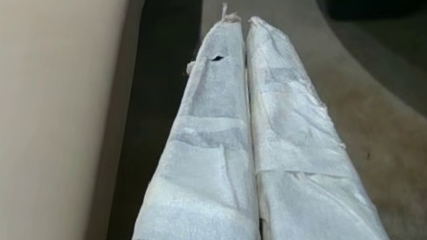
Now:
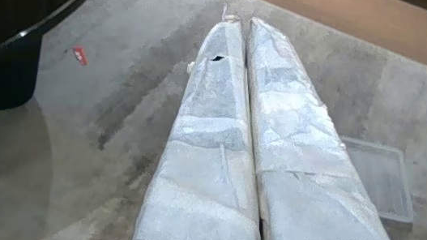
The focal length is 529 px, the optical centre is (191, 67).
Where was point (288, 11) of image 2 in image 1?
out of view
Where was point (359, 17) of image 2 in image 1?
out of view
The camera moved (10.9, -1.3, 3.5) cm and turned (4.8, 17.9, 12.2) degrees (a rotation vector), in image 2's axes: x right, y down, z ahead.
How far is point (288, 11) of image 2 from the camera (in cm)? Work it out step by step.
Match in image 1: out of view, so can't triangulate
Depth by eye ≈ 147.6 cm
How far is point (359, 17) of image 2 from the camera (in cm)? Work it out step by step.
Match in image 1: out of view, so can't triangulate
Depth by eye ≈ 151.9 cm
